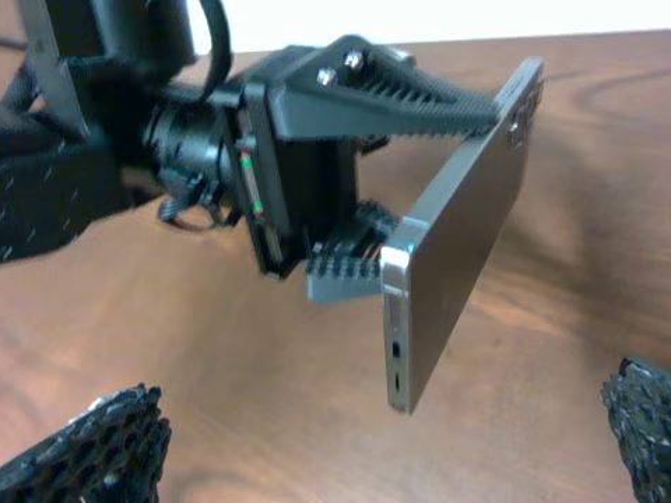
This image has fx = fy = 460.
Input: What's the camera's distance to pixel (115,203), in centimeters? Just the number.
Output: 21.5
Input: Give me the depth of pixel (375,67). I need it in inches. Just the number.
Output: 7.0
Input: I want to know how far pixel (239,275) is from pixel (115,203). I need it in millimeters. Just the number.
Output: 269
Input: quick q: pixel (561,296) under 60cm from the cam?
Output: yes
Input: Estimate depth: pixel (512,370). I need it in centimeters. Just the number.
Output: 32.0
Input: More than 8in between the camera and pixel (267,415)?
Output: yes
